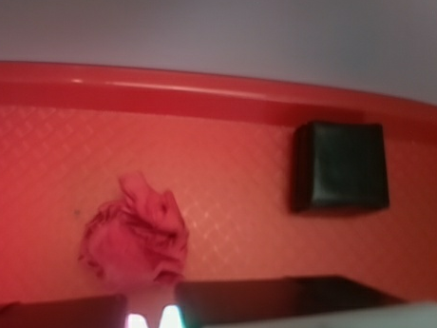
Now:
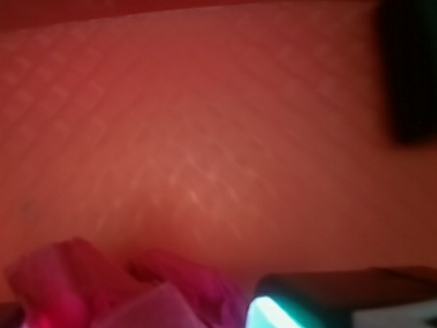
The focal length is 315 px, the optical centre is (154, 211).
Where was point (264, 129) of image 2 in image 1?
[217, 192]
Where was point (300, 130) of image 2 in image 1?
[237, 195]
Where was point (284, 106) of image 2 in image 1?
[230, 180]
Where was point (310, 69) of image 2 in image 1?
[248, 162]
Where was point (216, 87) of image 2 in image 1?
[194, 164]
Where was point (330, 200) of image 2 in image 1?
[248, 237]
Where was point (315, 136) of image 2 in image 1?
[245, 200]
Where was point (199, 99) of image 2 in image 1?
[184, 169]
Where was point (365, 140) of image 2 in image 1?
[273, 206]
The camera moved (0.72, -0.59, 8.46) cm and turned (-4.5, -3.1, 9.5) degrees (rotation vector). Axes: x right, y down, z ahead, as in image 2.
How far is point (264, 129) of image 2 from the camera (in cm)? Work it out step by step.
Same point in image 1: (217, 192)
Lens distortion: small
With the camera's turn undone = (217, 192) rotated by (4.5, 3.1, -9.5) degrees = (229, 155)
Shift in x = 229 - 264 = -35 px
Pixels from centre = 229 - 154 = 75 px
Depth = (focal length * move right - pixels from centre * move ahead) / shift = (315 * 0.72 - 75 * 8.46) / (-35) = (226.8 - 634.5) / (-35) = -407.7 / (-35) = 11.6 cm
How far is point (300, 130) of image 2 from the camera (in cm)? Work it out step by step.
Same point in image 1: (237, 195)
Lens distortion: small
With the camera's turn undone = (237, 195) rotated by (4.5, 3.1, -9.5) degrees = (250, 154)
Shift in x = 250 - 300 = -50 px
Pixels from centre = 250 - 154 = 96 px
Depth = (focal length * move right - pixels from centre * move ahead) / shift = (315 * 0.72 - 96 * 8.46) / (-50) = (226.8 - 812.16) / (-50) = -585.36 / (-50) = 11.7 cm
